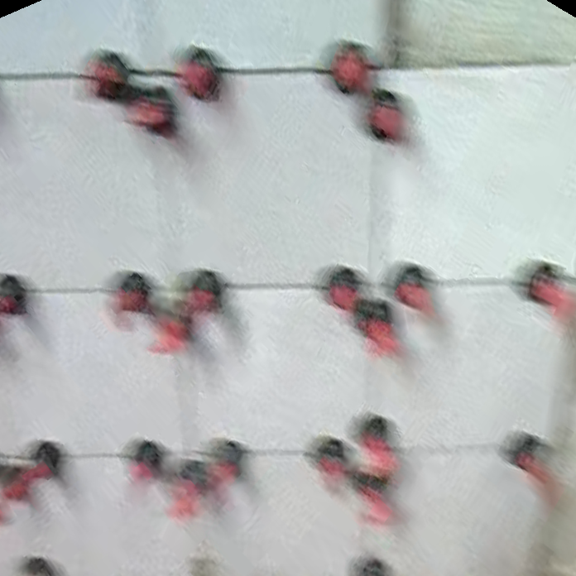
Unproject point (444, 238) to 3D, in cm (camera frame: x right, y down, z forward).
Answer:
(11.1, -3.5, 43.8)

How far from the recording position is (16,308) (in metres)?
0.451

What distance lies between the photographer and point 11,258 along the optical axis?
577 mm

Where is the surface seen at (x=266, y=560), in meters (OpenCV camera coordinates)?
(-0.019, 0.248, 0.560)

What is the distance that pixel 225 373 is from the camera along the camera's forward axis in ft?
1.624

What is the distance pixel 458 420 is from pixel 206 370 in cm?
20.3

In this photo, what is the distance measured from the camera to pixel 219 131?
17.54 inches

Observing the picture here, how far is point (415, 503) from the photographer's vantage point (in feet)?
1.673

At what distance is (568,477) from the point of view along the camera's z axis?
0.523 m

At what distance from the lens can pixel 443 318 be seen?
0.452m

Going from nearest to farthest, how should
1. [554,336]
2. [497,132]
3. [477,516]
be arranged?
[497,132] < [554,336] < [477,516]

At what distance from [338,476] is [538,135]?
0.305 m

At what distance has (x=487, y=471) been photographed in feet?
1.667

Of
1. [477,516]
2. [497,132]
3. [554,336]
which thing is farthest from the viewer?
[477,516]

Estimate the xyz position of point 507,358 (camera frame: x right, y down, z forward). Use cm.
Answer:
(16.8, 5.4, 47.1)

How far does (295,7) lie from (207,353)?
0.287 metres

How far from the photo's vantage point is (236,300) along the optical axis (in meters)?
0.461

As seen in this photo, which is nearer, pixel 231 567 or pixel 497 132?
pixel 497 132

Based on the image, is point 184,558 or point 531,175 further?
point 184,558

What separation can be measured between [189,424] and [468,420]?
0.225 m

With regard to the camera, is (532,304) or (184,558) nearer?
(532,304)

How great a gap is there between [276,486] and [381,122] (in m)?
0.308

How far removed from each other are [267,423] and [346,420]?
2.52 inches
